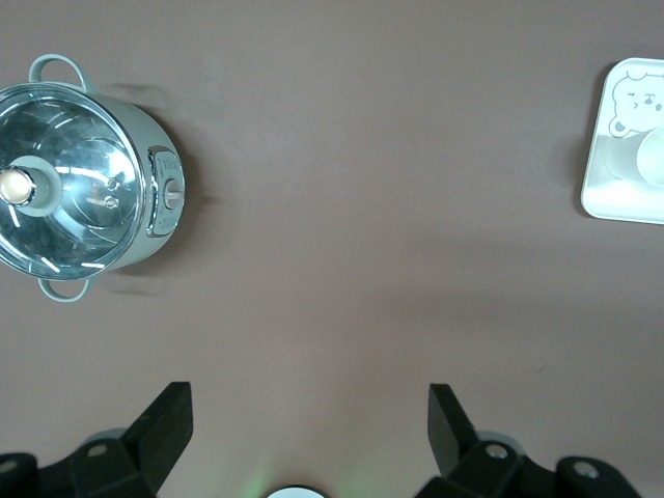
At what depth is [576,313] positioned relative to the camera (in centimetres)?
62.6

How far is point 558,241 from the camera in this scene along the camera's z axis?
23.91 inches

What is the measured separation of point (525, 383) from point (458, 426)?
0.618 metres

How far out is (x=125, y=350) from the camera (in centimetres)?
67.7

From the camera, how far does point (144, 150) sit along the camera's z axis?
0.502m

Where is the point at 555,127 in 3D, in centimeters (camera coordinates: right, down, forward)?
(32.0, -18.3, 57.9)

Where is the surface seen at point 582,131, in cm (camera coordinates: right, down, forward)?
(35.8, -17.7, 57.8)

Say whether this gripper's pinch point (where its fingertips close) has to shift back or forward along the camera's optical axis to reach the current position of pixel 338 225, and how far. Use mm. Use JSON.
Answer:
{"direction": "forward", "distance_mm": 457}

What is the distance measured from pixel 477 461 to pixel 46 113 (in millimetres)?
624

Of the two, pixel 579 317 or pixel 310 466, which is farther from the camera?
pixel 310 466

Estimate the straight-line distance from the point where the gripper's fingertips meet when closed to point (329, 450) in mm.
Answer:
595

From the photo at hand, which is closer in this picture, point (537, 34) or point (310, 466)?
point (537, 34)

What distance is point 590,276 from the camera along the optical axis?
2.016 feet

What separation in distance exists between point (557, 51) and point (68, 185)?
72.0 centimetres

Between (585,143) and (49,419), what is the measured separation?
0.992 metres

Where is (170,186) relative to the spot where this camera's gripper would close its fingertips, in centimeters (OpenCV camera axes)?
(-20.9, -15.2, 37.0)

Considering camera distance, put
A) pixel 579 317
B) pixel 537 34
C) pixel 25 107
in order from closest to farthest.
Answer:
pixel 25 107
pixel 537 34
pixel 579 317

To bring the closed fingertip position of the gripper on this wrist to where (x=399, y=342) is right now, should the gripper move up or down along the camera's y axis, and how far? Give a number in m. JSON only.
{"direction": "down", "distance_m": 0.082}

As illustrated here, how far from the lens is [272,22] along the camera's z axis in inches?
22.59

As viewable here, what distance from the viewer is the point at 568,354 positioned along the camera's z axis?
638 millimetres

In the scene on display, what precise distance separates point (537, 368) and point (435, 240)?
271 millimetres

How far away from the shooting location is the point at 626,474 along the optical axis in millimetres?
668

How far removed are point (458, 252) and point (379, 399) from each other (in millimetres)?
276

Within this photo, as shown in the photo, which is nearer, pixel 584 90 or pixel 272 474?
pixel 584 90

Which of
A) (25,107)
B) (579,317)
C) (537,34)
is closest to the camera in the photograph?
(25,107)

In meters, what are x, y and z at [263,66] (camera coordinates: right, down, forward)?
(-0.106, -0.273, 0.585)

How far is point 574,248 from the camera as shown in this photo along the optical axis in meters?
0.608
